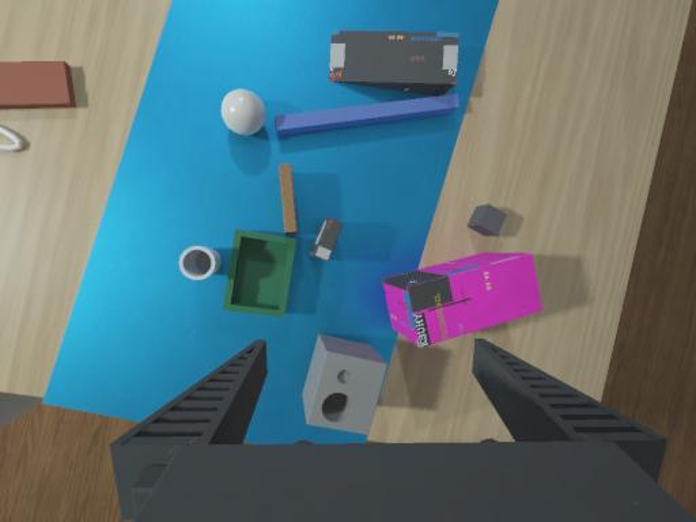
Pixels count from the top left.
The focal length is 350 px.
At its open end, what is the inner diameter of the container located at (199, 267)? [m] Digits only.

0.025

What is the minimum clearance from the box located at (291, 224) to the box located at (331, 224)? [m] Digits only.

0.024

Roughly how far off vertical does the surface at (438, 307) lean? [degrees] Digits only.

90

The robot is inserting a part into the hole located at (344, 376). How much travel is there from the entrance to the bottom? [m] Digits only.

0.004

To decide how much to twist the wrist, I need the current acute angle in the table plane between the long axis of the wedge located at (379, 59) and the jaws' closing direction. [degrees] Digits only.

3

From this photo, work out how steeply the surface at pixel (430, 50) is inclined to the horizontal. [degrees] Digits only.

14

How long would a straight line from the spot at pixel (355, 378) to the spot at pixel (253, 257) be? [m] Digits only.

0.164

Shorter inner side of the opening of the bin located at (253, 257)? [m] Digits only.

0.049

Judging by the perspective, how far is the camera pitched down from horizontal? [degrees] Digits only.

79

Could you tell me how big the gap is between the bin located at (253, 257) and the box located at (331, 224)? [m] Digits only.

0.018

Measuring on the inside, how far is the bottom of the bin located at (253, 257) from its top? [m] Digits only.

0.019

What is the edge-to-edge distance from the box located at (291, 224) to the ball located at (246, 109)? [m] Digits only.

0.043

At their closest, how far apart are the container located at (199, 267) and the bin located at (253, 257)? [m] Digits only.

0.010

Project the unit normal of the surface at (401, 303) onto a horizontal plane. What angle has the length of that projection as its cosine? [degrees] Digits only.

0

